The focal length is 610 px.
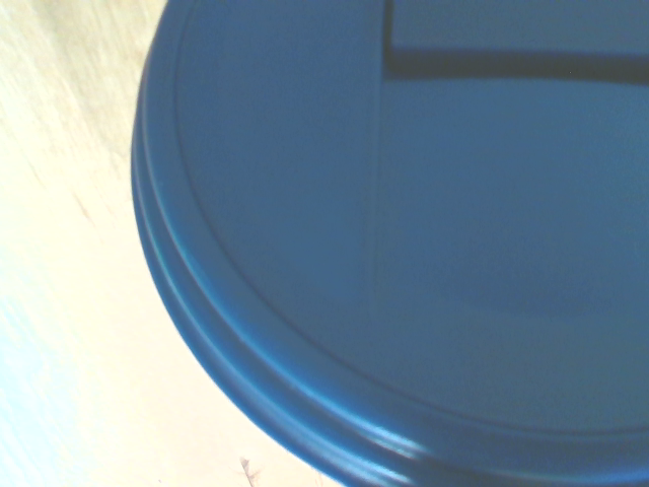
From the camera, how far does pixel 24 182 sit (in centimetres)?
31.1

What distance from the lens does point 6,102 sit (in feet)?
0.93

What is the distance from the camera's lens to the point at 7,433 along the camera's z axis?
1.348ft

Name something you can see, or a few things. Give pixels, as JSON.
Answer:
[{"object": "blue lid", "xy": [406, 254]}]

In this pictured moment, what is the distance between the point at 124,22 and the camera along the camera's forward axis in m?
0.28

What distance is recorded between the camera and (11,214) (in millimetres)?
319
